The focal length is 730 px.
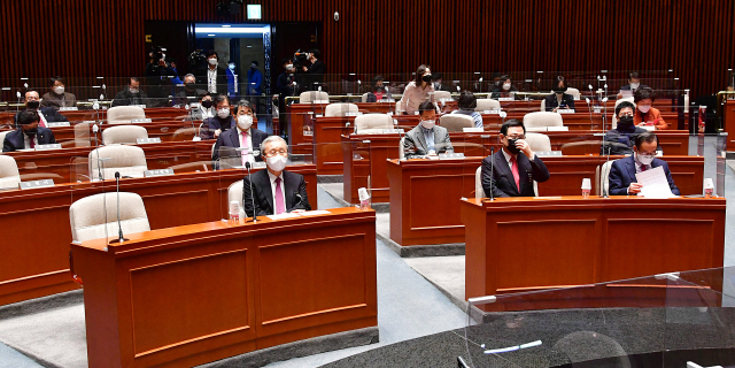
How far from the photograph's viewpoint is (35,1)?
45.4 ft

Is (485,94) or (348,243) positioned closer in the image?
(348,243)

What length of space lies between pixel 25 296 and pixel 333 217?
2442 millimetres

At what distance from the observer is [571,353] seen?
3020 millimetres

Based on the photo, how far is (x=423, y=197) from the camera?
6.57 m

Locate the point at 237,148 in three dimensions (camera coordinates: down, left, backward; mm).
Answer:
(-292, 1088, -6051)

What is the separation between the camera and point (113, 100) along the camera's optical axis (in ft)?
38.1

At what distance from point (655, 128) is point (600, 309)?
5636mm

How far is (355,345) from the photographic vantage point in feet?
15.4

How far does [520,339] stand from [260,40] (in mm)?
13484

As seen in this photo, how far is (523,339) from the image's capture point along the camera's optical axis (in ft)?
9.41

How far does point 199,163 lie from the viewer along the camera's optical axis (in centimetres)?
604

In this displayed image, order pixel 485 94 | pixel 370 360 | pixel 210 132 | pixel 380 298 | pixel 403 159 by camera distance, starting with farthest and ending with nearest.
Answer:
pixel 485 94 → pixel 210 132 → pixel 403 159 → pixel 380 298 → pixel 370 360

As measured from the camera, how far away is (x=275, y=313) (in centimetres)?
440

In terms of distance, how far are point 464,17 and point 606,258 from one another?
38.8 ft

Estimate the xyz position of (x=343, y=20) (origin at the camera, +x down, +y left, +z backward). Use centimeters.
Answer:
(-349, 50, -1548)

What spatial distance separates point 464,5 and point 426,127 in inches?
395

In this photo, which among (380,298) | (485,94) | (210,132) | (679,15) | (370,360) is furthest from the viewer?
(679,15)

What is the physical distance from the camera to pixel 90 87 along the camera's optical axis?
12922mm

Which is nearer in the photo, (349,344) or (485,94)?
(349,344)

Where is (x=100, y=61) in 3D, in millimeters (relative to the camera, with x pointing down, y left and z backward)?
(-2427, 5298, -14391)

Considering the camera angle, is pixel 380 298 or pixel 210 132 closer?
pixel 380 298

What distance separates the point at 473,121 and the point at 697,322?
5.44 m
